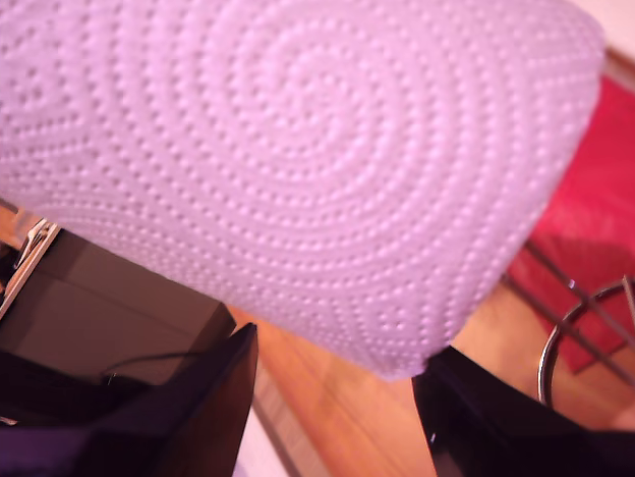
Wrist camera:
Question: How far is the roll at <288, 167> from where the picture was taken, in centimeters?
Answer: That's 8.9 cm.

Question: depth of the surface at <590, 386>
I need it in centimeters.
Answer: About 27.9 cm.

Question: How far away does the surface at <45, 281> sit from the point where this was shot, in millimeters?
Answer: 2312 mm or so.

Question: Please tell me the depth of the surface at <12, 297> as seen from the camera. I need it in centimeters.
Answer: Maybe 225.0 cm.

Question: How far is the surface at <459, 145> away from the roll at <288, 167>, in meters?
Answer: About 0.032 m apart.

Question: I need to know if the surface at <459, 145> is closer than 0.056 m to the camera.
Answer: no

